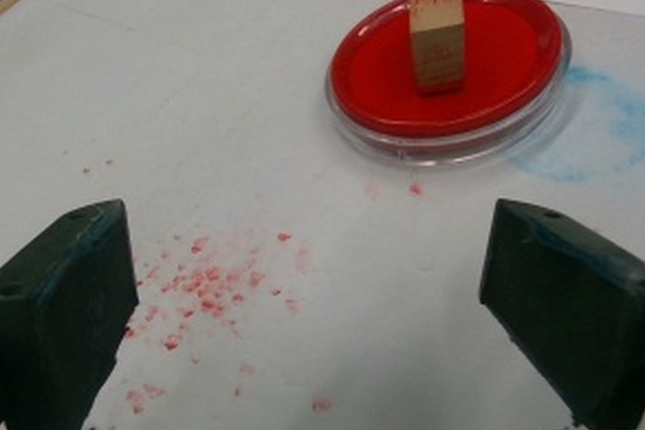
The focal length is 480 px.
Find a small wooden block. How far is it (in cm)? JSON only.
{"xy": [436, 16], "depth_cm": 13.9}
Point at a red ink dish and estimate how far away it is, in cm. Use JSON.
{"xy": [441, 129], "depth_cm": 14.6}
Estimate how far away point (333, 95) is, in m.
0.17
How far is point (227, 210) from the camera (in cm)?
17.4
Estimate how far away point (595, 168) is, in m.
0.14
